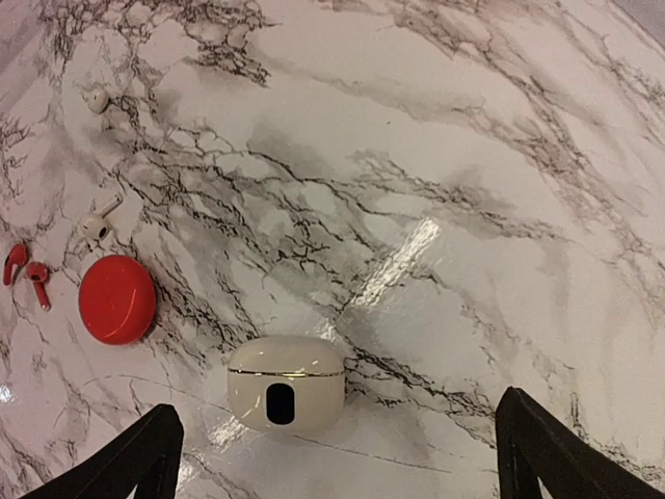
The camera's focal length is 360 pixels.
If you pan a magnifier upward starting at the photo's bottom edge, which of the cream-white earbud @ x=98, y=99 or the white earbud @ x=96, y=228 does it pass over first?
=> The white earbud.
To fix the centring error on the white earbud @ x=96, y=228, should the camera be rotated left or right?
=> Left.
